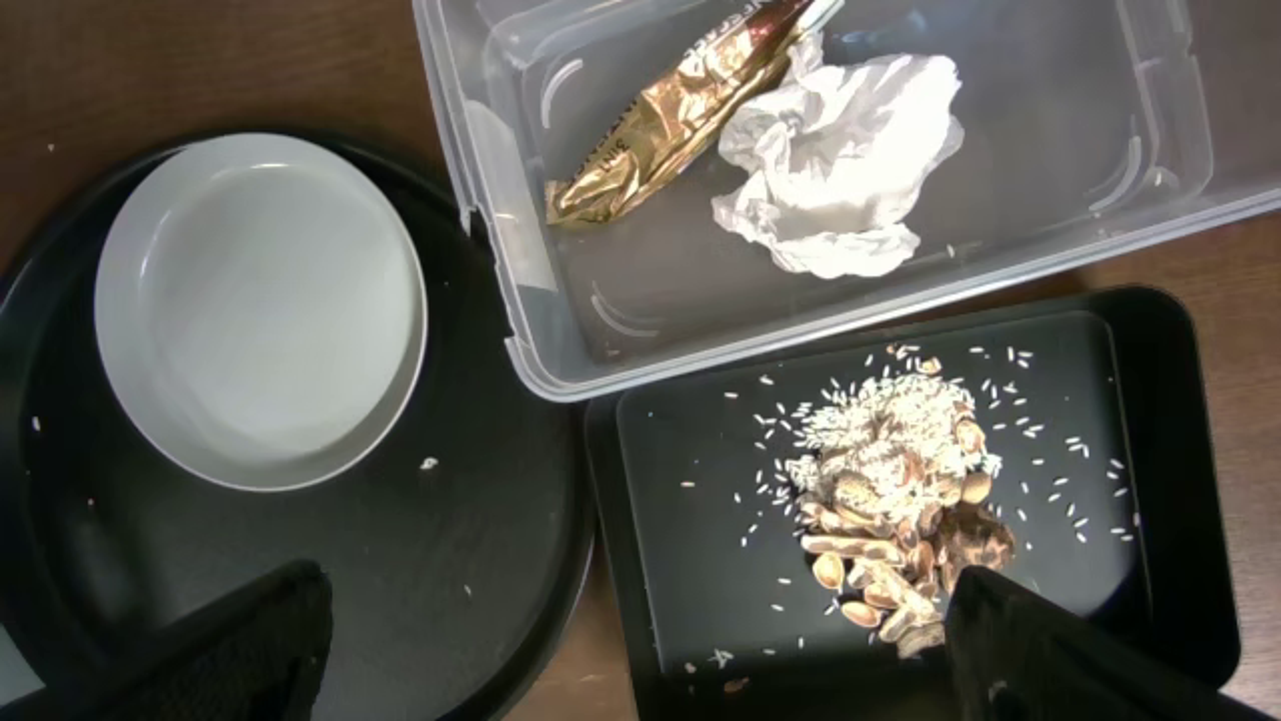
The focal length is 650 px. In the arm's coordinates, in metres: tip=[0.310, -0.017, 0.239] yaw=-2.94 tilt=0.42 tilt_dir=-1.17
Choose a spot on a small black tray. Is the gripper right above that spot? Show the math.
Small black tray: pixel (1109, 383)
Going straight down, the gripper lands at: (678, 420)
Gap right in the image ≈ 0.212 m
Gap up in the image ≈ 0.021 m
Image right, in the arm's axes = (cos(yaw), sin(yaw)) = (cos(-2.94), sin(-2.94)) = (-0.980, -0.200)
Image up, in the arm's axes = (-sin(yaw), cos(yaw)) = (0.200, -0.980)
Move = gap right × image right + gap up × image up = 0.212 × (-0.980, -0.200) + 0.021 × (0.200, -0.980) = (-0.204, -0.063) m
Goal = tip + move = (0.310, -0.017) + (-0.204, -0.063) = (0.106, -0.080) m
Length of the move = √((-0.204)² + (-0.063)²) = 0.214 m
Lined up (within 0.02 m)? 0.214 ≥ 0.02, so no
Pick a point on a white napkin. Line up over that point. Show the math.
White napkin: pixel (837, 141)
Going straight down, the gripper lands at: (678, 420)
Gap right in the image ≈ 0.068 m
Gap up in the image ≈ 0.125 m
Image right, in the arm's axes = (cos(yaw), sin(yaw)) = (cos(-2.94), sin(-2.94)) = (-0.980, -0.200)
Image up, in the arm's axes = (-sin(yaw), cos(yaw)) = (0.200, -0.980)
Move = gap right × image right + gap up × image up = 0.068 × (-0.980, -0.200) + 0.125 × (0.200, -0.980) = (-0.042, -0.136) m
Goal = tip + move = (0.310, -0.017) + (-0.042, -0.136) = (0.268, -0.153) m
Length of the move = √((-0.042)² + (-0.136)²) = 0.142 m
Lined up before the move (within 0.02 m)? 0.142 ≥ 0.02, so no
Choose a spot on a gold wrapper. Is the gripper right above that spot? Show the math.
Gold wrapper: pixel (731, 69)
Going straight down, the gripper lands at: (678, 420)
Gap right in the image ≈ 0.025 m
Gap up in the image ≈ 0.167 m
Image right, in the arm's axes = (cos(yaw), sin(yaw)) = (cos(-2.94), sin(-2.94)) = (-0.980, -0.200)
Image up, in the arm's axes = (-sin(yaw), cos(yaw)) = (0.200, -0.980)
Move = gap right × image right + gap up × image up = 0.025 × (-0.980, -0.200) + 0.167 × (0.200, -0.980) = (0.009, -0.169) m
Goal = tip + move = (0.310, -0.017) + (0.009, -0.169) = (0.319, -0.186) m
Length of the move = √(0.009² + (-0.169)²) = 0.169 m
Lined up (within 0.02 m)? 0.169 ≥ 0.02, so no
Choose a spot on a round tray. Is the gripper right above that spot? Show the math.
Round tray: pixel (451, 543)
Going straight down, the gripper lands at: (678, 420)
Gap right in the image ≈ -0.123 m
Gap up in the image ≈ -0.070 m
Image right, in the arm's axes = (cos(yaw), sin(yaw)) = (cos(-2.94), sin(-2.94)) = (-0.980, -0.200)
Image up, in the arm's axes = (-sin(yaw), cos(yaw)) = (0.200, -0.980)
Move = gap right × image right + gap up × image up = -0.123 × (-0.980, -0.200) + (-0.070) × (0.200, -0.980) = (0.107, 0.093) m
Goal = tip + move = (0.310, -0.017) + (0.107, 0.093) = (0.417, 0.076) m
Length of the move = √(0.107² + 0.093²) = 0.142 m
Lined up (within 0.02 m)? 0.142 ≥ 0.02, so no
